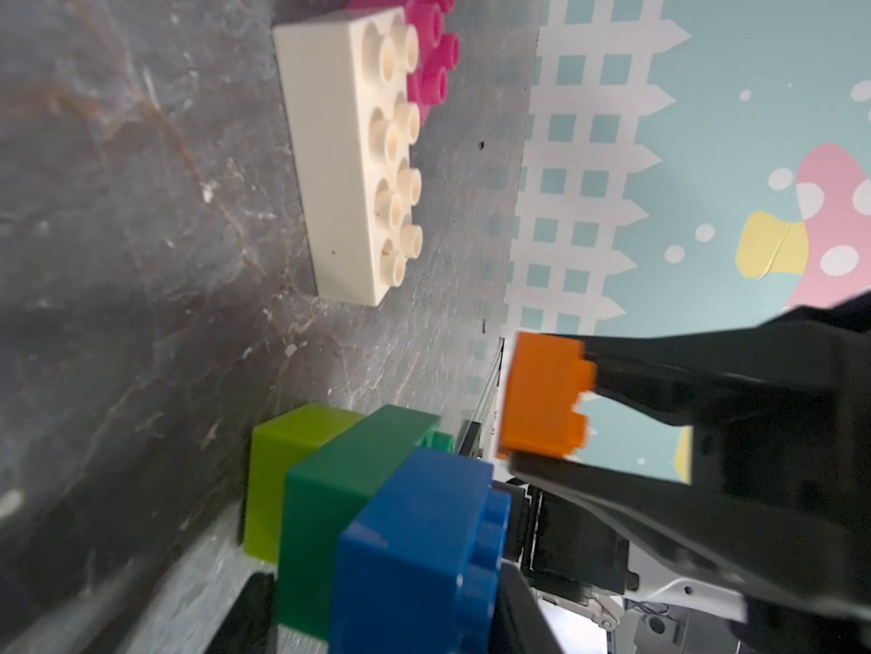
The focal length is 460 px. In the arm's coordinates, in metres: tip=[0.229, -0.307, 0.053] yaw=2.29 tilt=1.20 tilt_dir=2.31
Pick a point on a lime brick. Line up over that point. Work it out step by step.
Lime brick: pixel (288, 438)
Going straight down, the gripper lands at: (325, 583)
Error right in the image: about 0.018 m, ignoring height (the point only appears left of the landing spot because of the viewpoint)
Error up in the image: about 0.019 m
Image right, in the arm's axes = (cos(yaw), sin(yaw)) = (cos(2.29), sin(2.29)) = (-0.659, 0.752)
Image up, in the arm's axes = (-sin(yaw), cos(yaw)) = (-0.752, -0.659)
Move = error right * image right + error up * image up = 0.018 * (-0.659, 0.752) + 0.019 * (-0.752, -0.659) = (-0.026, 0.001) m
New position = tip + move = (0.229, -0.307) + (-0.026, 0.001) = (0.203, -0.306) m
Length of the move = sqrt((-0.026)^2 + 0.001^2) = 0.026 m
Already lined up (within 0.02 m)? 0.026 >= 0.02, so no
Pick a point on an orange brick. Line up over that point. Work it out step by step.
Orange brick: pixel (553, 375)
Going straight down, the gripper lands at: (325, 583)
Error right in the image: about 0.083 m
Error up in the image: about 0.013 m
Image right, in the arm's axes = (cos(yaw), sin(yaw)) = (cos(2.29), sin(2.29)) = (-0.659, 0.752)
Image up, in the arm's axes = (-sin(yaw), cos(yaw)) = (-0.752, -0.659)
Move = error right * image right + error up * image up = 0.083 * (-0.659, 0.752) + 0.013 * (-0.752, -0.659) = (-0.064, 0.054) m
New position = tip + move = (0.229, -0.307) + (-0.064, 0.054) = (0.165, -0.253) m
Length of the move = sqrt((-0.064)^2 + 0.054^2) = 0.084 m
Already lined up (within 0.02 m)? 0.084 >= 0.02, so no
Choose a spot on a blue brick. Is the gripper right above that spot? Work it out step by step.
Blue brick: pixel (420, 546)
Going straight down, the gripper lands at: (325, 583)
Error right in the image: about -0.001 m
Error up in the image: about 0.020 m
Image right, in the arm's axes = (cos(yaw), sin(yaw)) = (cos(2.29), sin(2.29)) = (-0.659, 0.752)
Image up, in the arm's axes = (-sin(yaw), cos(yaw)) = (-0.752, -0.659)
Move = error right * image right + error up * image up = -0.001 * (-0.659, 0.752) + 0.020 * (-0.752, -0.659) = (-0.014, -0.014) m
New position = tip + move = (0.229, -0.307) + (-0.014, -0.014) = (0.215, -0.321) m
Length of the move = sqrt((-0.014)^2 + (-0.014)^2) = 0.01980 m
Lined up (within 0.02 m)? 0.01980 < 0.02, so yes
